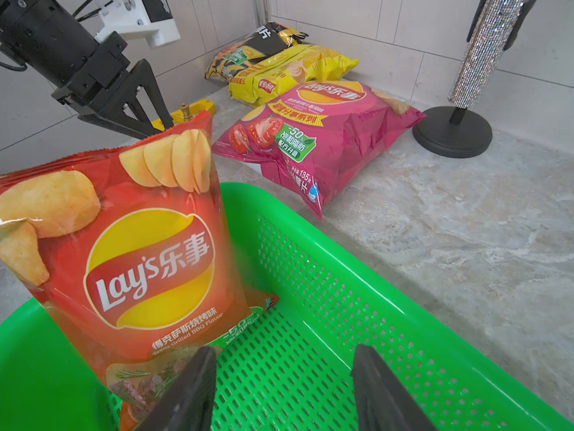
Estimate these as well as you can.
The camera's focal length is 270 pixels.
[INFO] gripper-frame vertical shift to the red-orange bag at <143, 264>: Down 3 centimetres
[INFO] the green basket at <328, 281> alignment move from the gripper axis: Right 3 centimetres, then down 7 centimetres
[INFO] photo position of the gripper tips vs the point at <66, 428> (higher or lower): Higher
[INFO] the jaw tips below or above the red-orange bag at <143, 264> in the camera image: Below
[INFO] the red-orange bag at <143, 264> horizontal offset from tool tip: Left 10 centimetres
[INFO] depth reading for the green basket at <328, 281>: 22 centimetres
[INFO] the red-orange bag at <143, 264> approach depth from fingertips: 8 centimetres
